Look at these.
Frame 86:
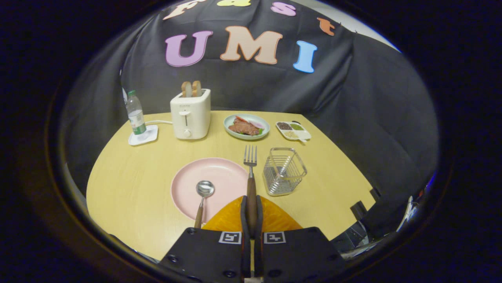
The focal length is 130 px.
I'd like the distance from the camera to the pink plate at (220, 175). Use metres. 0.324 metres
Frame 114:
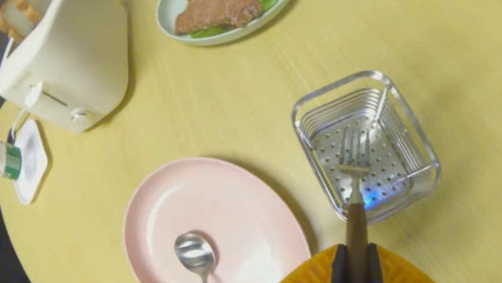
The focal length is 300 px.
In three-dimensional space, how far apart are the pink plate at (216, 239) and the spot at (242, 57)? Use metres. 0.228 metres
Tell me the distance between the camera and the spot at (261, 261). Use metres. 0.264 metres
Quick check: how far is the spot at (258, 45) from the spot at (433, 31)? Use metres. 0.217 metres
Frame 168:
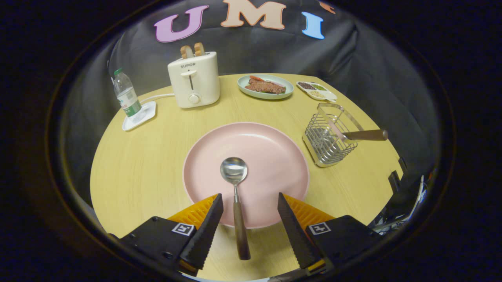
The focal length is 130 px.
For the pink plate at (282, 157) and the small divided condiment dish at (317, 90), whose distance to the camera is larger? The small divided condiment dish
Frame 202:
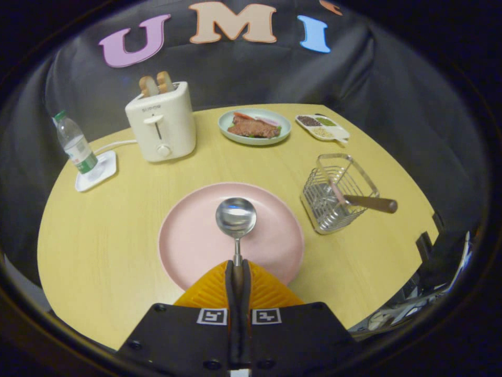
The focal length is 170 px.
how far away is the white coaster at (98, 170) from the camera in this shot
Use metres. 0.294 metres
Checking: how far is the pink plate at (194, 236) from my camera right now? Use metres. 0.232 metres
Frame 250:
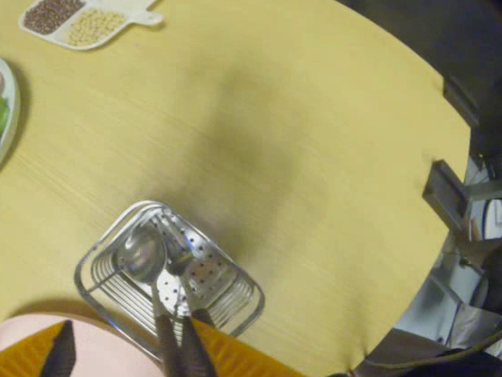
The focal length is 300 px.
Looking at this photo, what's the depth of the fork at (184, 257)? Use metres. 0.239 metres
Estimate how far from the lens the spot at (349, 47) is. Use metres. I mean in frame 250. 0.346 metres
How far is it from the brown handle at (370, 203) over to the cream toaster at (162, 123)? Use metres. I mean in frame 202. 0.339 metres
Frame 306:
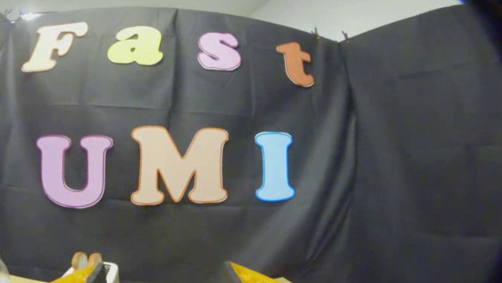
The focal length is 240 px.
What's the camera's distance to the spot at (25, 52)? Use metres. 0.693 metres
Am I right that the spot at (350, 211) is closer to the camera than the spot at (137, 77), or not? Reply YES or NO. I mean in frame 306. NO
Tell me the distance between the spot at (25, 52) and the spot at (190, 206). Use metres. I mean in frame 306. 1.098 metres
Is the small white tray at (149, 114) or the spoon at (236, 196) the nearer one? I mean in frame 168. The spoon
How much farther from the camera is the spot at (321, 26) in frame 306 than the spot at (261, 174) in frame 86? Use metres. 1.111 metres
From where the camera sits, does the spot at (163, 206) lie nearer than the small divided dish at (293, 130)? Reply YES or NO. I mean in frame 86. YES
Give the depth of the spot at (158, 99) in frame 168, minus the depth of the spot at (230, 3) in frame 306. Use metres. -1.570 metres
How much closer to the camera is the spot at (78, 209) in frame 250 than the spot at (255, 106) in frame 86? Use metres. 0.576 metres
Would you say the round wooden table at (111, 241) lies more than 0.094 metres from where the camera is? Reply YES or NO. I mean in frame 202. YES
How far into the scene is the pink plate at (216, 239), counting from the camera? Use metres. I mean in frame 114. 0.282 metres
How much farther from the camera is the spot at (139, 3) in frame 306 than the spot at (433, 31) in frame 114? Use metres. 1.337 metres
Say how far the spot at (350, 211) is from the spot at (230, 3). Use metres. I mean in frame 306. 2.066 metres
